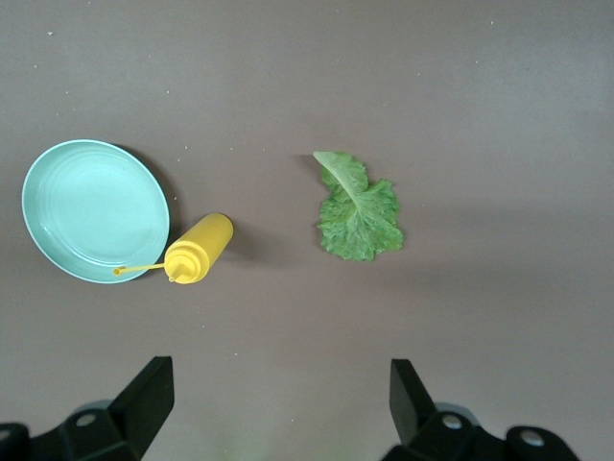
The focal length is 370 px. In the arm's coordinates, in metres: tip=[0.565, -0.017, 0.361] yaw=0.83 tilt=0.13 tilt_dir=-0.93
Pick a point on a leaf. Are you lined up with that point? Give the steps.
Leaf: pixel (359, 213)
Where the gripper would land: (305, 211)
Gap right in the image: about 0.074 m
Gap up in the image: about 0.000 m
Image right, in the arm's axes = (cos(yaw), sin(yaw)) = (cos(0.83), sin(0.83)) = (0.675, 0.738)
Image up, in the arm's axes = (-sin(yaw), cos(yaw)) = (-0.738, 0.675)
Move = gap right * image right + gap up * image up = 0.074 * (0.675, 0.738) + 0.000 * (-0.738, 0.675) = (0.050, 0.055) m
Target = tip + move = (0.565, -0.017) + (0.050, 0.055) = (0.615, 0.038) m
Length of the move = sqrt(0.050^2 + 0.055^2) = 0.074 m
Lined up (within 0.02 m)? 0.074 >= 0.02, so no
